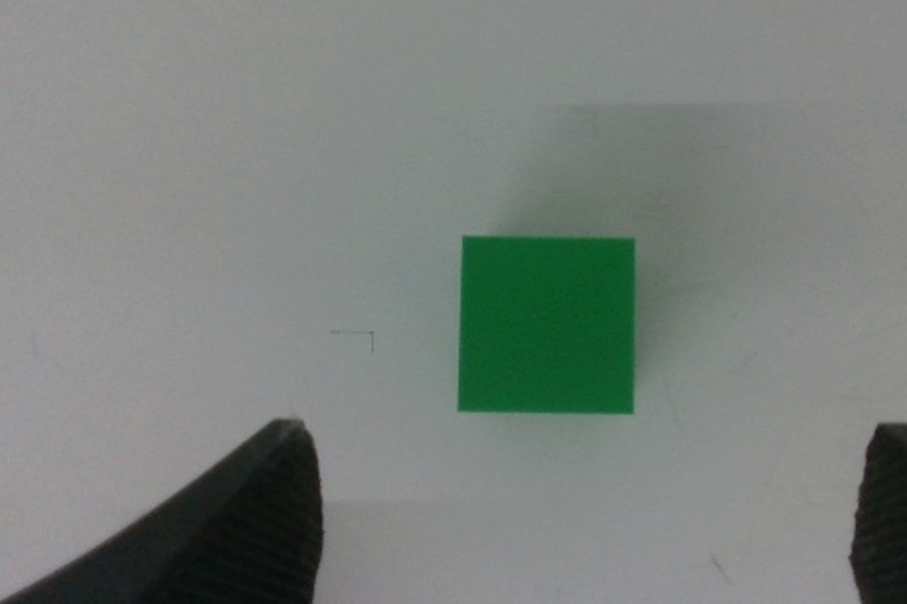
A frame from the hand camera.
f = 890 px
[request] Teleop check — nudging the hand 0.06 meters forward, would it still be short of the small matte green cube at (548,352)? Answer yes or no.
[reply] yes
